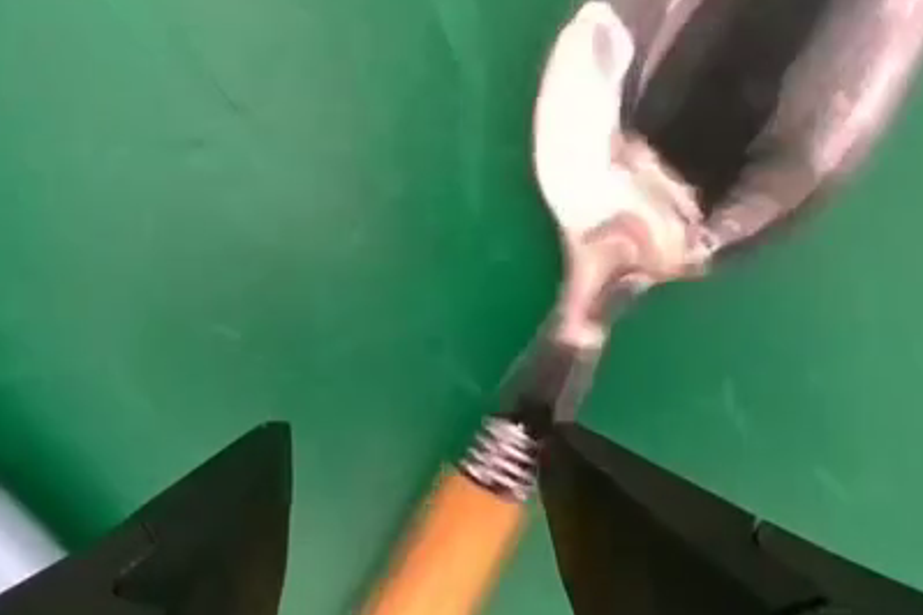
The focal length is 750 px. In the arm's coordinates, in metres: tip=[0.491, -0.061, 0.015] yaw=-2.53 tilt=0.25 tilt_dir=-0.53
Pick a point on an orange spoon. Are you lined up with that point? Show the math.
Orange spoon: at (410, 609)
Where the gripper would land: (428, 453)
Offset right in the image ~ -0.002 m
Offset up in the image ~ -0.023 m
Image right, in the arm's axes = (cos(yaw), sin(yaw)) = (cos(-2.53), sin(-2.53)) = (-0.819, -0.574)
Image up, in the arm's axes = (-sin(yaw), cos(yaw)) = (0.574, -0.819)
Move = offset right * image right + offset up * image up = -0.002 * (-0.819, -0.574) + (-0.023) * (0.574, -0.819) = (-0.012, 0.020) m
New position = tip + move = (0.491, -0.061) + (-0.012, 0.020) = (0.479, -0.041) m
Distance to move = sqrt((-0.012)**2 + 0.020**2) = 0.023 m
Lined up (within 0.02 m)? 0.023 >= 0.02, so no
